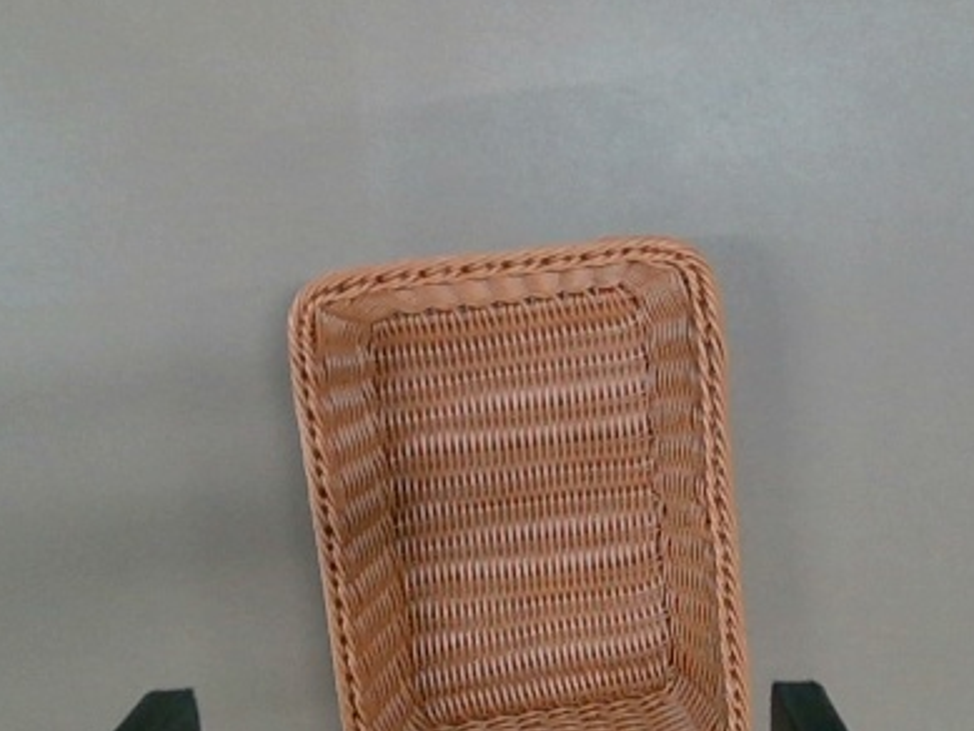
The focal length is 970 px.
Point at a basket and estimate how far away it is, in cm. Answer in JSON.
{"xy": [524, 534], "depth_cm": 62.2}
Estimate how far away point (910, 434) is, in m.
0.62
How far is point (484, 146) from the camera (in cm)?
59.1
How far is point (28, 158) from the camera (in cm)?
58.7
